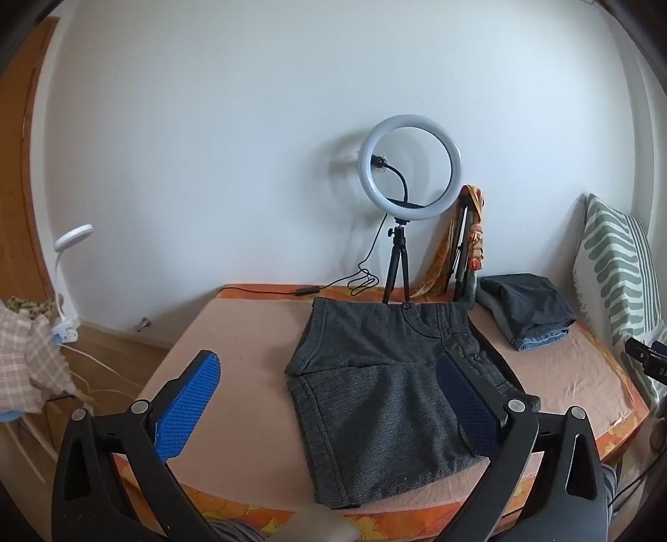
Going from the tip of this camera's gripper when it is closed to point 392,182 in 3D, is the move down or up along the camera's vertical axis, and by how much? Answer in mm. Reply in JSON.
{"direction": "up", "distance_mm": 280}

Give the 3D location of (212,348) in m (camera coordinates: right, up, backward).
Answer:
(-0.255, -0.155, -0.507)

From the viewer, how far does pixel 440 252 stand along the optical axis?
26.69 inches

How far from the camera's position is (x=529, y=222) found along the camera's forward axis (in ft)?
2.051

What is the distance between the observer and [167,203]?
67.3 cm

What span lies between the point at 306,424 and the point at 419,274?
54.5cm

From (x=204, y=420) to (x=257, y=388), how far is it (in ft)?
0.377

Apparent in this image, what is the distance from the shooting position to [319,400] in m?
0.372

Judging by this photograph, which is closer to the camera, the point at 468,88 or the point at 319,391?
the point at 319,391

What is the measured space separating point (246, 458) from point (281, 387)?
0.150 metres

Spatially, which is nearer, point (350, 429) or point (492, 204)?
point (350, 429)

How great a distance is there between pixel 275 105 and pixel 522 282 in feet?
2.813

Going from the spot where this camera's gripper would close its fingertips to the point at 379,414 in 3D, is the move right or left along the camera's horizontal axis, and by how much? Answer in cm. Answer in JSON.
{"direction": "right", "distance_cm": 7.6}

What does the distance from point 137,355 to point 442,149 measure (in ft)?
4.573

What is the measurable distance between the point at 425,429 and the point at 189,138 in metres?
0.875

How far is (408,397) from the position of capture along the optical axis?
371 mm

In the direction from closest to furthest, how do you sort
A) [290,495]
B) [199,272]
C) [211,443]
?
[290,495] → [211,443] → [199,272]

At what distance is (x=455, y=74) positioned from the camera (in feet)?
1.519

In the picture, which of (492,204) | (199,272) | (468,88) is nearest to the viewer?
(468,88)

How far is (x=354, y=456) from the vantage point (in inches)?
11.22

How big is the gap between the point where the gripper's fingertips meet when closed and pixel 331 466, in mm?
259

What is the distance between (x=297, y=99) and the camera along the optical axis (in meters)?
0.537

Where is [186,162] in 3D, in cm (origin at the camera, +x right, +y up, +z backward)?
(-41.8, 33.6, -61.6)

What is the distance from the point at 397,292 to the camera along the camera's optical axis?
2.367ft

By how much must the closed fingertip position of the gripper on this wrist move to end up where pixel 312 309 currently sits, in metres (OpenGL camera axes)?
(-0.038, -0.041, -0.467)

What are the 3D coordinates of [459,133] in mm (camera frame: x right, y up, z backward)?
(347, 383, -543)

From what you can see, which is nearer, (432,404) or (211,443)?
(211,443)
